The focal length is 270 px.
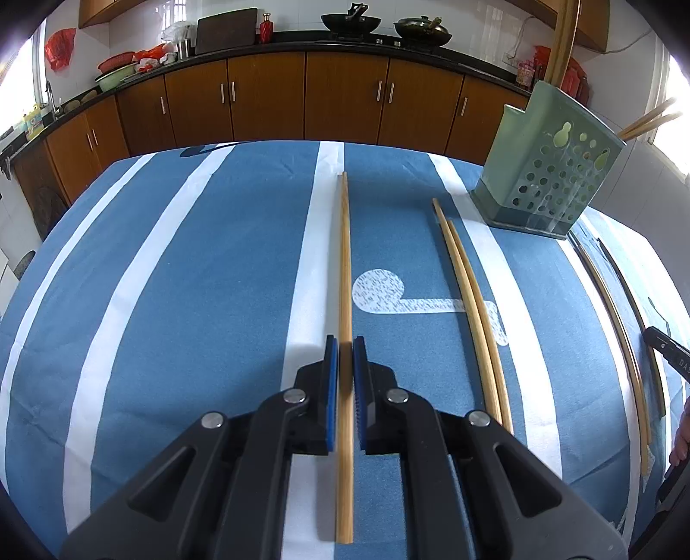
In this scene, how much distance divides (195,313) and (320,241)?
0.316 feet

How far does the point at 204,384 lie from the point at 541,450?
191 millimetres

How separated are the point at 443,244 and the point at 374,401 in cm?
15.5

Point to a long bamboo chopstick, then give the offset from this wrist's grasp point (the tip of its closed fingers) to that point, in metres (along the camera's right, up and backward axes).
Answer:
(344, 259), offset (0.000, 0.049, -0.039)

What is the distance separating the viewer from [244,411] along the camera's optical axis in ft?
0.355

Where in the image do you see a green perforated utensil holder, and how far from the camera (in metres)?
(548, 181), 0.175 metres

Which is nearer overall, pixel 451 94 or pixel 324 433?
pixel 324 433

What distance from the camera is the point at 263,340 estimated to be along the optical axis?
0.133 metres

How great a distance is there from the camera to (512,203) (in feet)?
0.658

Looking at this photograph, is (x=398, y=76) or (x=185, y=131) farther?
(x=185, y=131)

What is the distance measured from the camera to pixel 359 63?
92.1 cm

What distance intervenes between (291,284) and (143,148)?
1.765m

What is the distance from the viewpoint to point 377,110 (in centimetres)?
112.0

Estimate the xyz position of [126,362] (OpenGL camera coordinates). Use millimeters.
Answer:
(-127, -48, -110)

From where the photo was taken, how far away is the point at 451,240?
19.0cm

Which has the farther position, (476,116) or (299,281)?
(476,116)

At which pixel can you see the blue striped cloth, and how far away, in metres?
[194, 280], 0.152 metres

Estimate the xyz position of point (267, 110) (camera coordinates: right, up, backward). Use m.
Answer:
(-0.388, 0.859, -1.095)

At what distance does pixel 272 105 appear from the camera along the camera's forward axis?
1.075m

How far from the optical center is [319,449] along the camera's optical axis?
6.1cm
